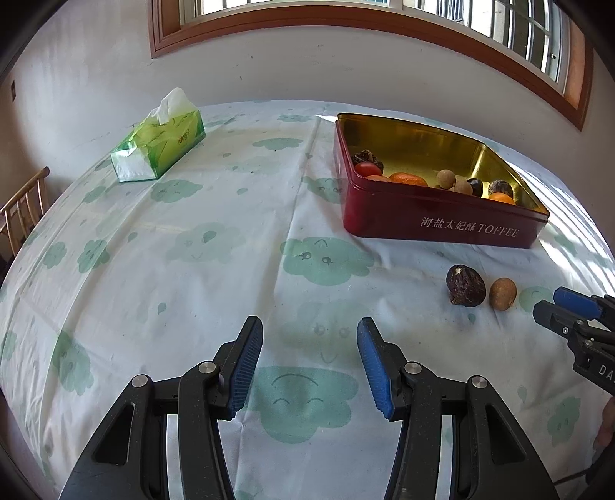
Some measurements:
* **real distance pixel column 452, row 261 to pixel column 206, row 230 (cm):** 21
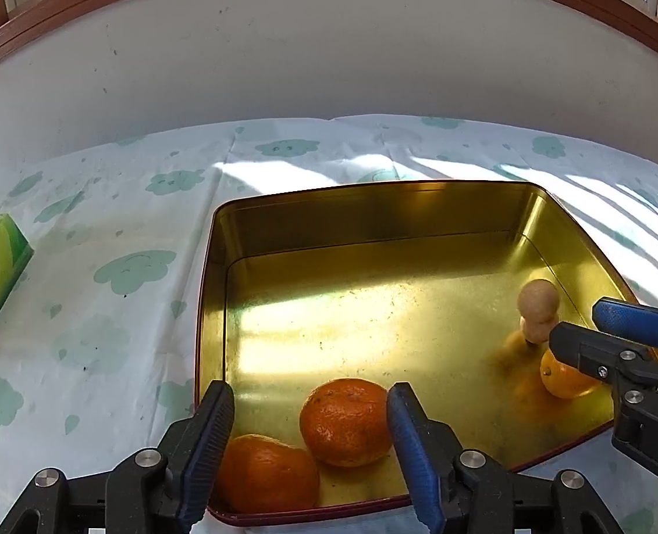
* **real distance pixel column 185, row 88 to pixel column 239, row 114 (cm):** 10
